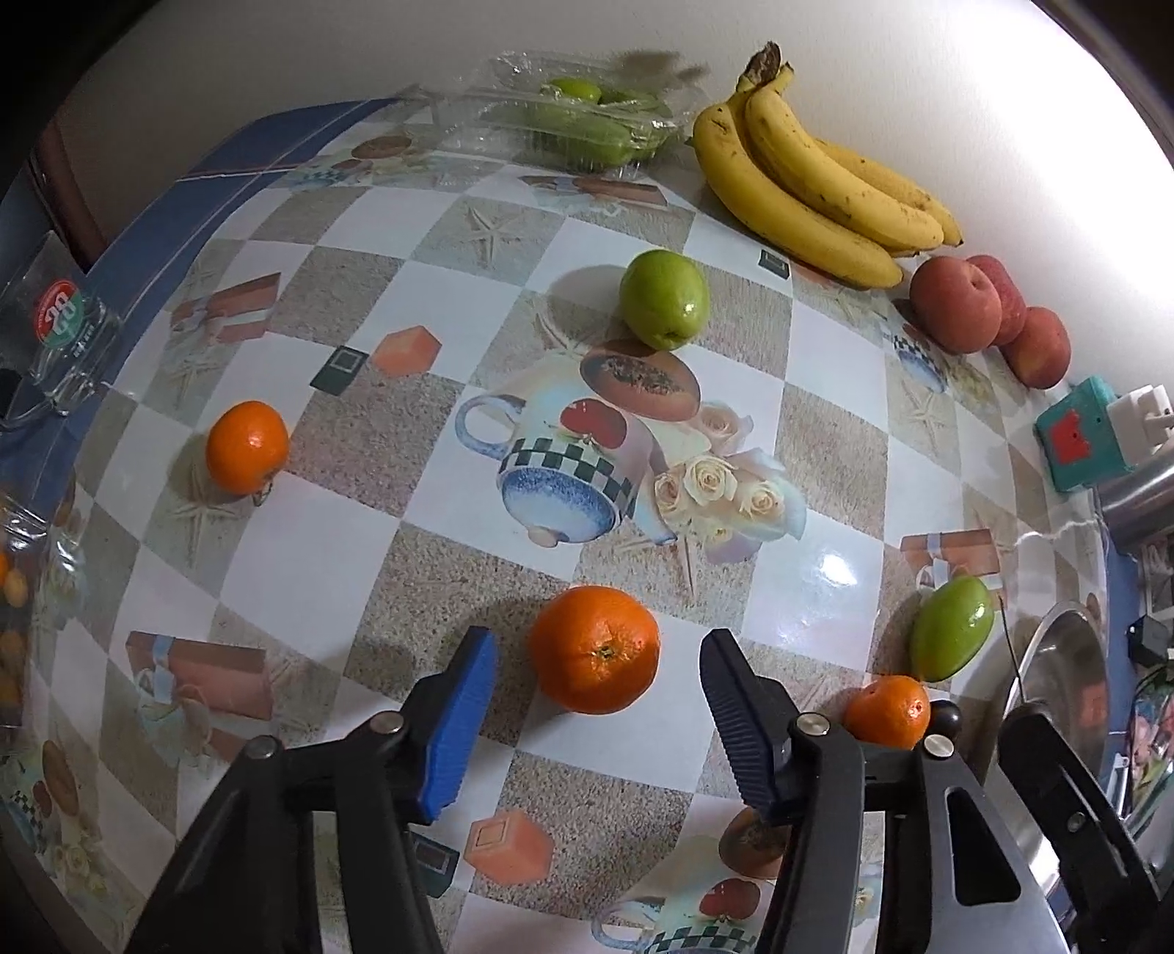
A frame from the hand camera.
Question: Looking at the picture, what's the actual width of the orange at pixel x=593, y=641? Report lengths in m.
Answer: 0.038

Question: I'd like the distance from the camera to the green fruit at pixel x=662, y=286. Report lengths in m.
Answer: 0.165

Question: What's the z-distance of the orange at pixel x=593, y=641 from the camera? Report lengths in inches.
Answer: 4.8

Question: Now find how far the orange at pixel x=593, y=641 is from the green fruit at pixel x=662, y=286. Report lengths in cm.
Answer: 13.8

